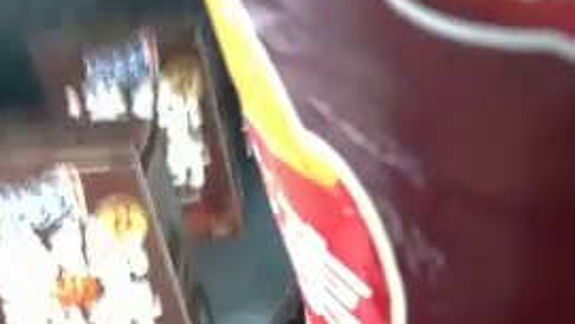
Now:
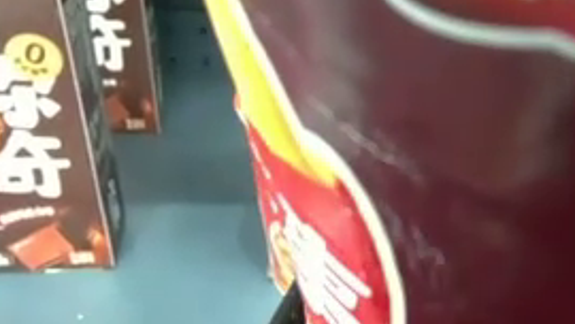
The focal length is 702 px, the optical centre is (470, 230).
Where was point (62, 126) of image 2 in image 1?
[152, 279]
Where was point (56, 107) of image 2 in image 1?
[145, 264]
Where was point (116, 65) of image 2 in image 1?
[198, 181]
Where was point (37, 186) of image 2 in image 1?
out of view
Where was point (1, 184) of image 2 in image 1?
out of view
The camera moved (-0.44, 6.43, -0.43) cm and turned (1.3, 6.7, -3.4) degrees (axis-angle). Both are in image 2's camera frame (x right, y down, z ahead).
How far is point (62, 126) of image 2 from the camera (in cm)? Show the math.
Match in image 1: (152, 279)
Lens distortion: small
Without the rotation = (152, 279) rotated by (-1.3, -6.7, 3.4) degrees = (43, 276)
Parallax in y = 276 - 126 = 150 px
Pixels from centre = 276 - 230 = 46 px
Depth = (focal length * move down - pixels from centre * move ahead) / parallax = (702 * 6.43 - 46 * (-0.43)) / 150 = (4513.86 - (-19.78)) / 150 = 4533.64 / 150 = 30.2 cm
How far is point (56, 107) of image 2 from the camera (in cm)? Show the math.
Match in image 1: (145, 264)
Lens distortion: small
Without the rotation = (145, 264) rotated by (-1.3, -6.7, 3.4) degrees = (37, 260)
Parallax in y = 260 - 107 = 153 px
Pixels from centre = 260 - 230 = 30 px
Depth = (focal length * move down - pixels from centre * move ahead) / parallax = (702 * 6.43 - 30 * (-0.43)) / 153 = (4513.86 - (-12.9)) / 153 = 4526.76 / 153 = 29.6 cm
